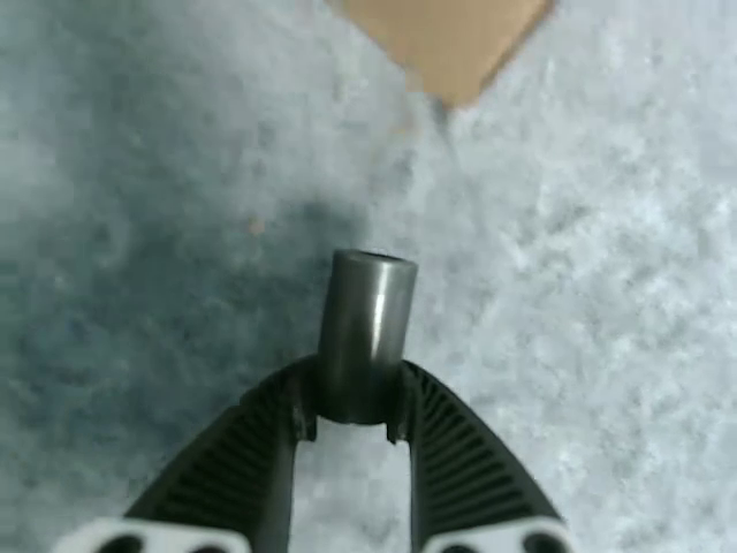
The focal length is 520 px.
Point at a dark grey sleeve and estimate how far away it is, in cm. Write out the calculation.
Location: (365, 334)
Opposite edges: (347, 423), (376, 254)
Apparent size = √((376 − 347)² + (423 − 254)²) = 171 px
Actual size ≈ 3.8 cm
Distance = focal length × actual size ÷ apparent size = 520 × 3.8 ÷ 171 = 11.6 cm
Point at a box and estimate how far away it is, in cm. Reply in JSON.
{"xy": [443, 47], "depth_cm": 13.4}
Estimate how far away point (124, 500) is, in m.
0.12
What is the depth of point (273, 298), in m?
0.14
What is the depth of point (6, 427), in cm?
11.4
